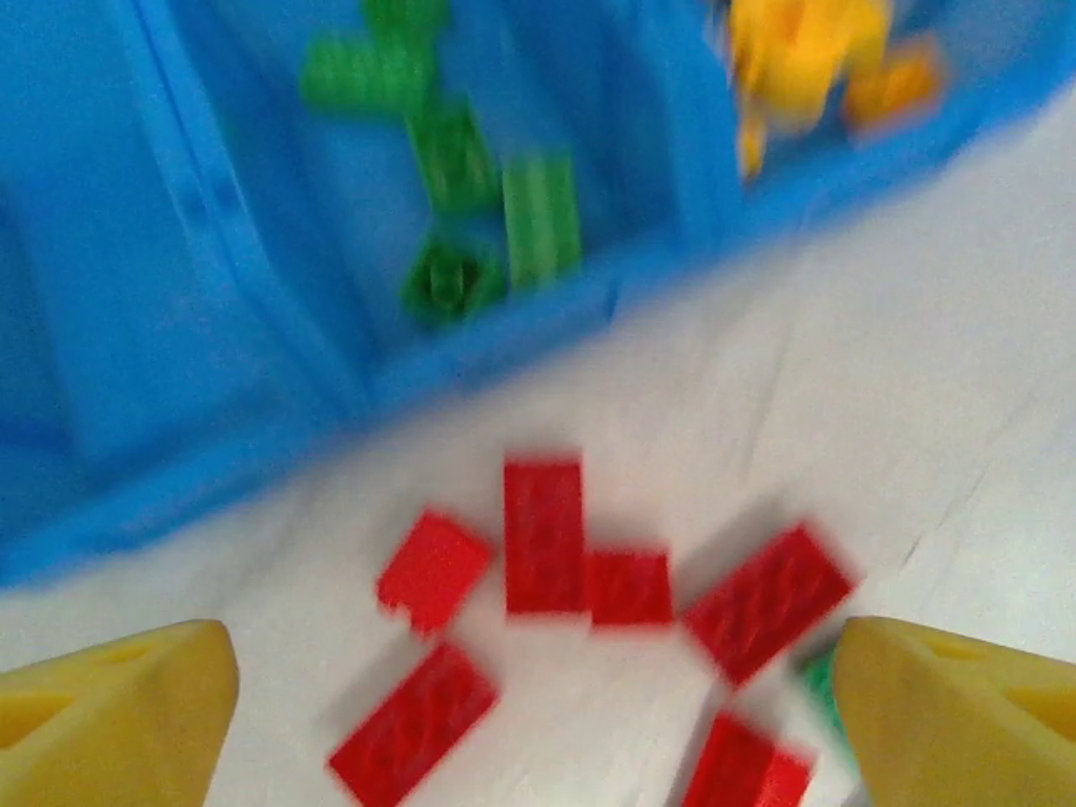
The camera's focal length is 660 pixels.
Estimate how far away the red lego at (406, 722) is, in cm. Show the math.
Actual size ≈ 3.0 cm
Opposite edges: (385, 701), (441, 756)
Apparent size = √((441 - 385)² + (756 - 701)²) = 78 px
Distance from the camera = focal length × actual size / apparent size = 660 × 3.0 / 78 = 25.4 cm
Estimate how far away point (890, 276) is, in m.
0.293
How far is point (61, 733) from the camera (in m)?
0.062
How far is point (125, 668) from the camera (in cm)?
7.4
